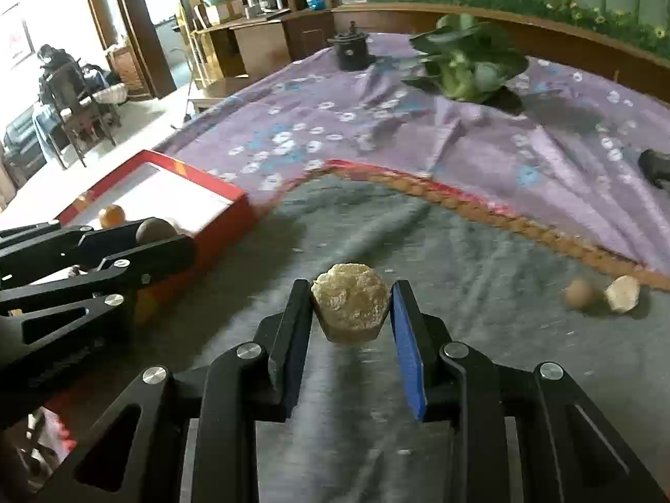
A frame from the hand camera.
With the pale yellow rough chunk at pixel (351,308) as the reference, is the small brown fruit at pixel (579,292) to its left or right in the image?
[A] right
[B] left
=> A
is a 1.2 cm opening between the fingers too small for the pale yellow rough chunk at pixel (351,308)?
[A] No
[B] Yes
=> B
